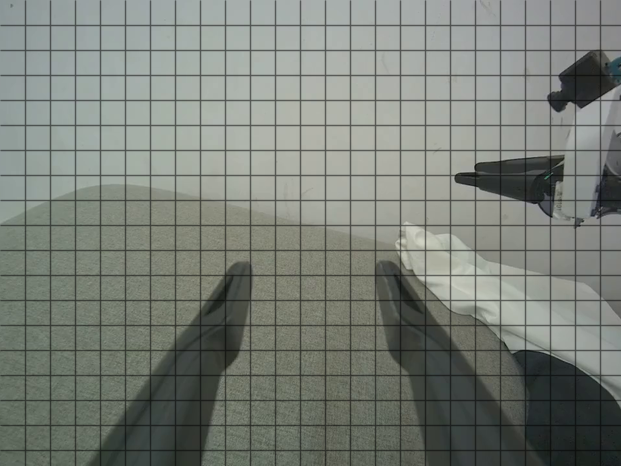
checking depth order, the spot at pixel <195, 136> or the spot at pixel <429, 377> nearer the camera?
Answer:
spot at pixel <429, 377>
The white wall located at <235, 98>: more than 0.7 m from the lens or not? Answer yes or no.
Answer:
No.
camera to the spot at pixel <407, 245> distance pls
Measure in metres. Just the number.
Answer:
0.380
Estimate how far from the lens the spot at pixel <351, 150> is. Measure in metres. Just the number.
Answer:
0.536
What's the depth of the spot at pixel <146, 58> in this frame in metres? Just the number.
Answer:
0.526
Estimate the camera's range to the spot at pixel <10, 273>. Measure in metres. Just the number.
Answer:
0.292
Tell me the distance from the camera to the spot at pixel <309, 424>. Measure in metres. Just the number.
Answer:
0.208
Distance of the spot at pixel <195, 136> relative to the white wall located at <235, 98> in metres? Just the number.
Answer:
0.108
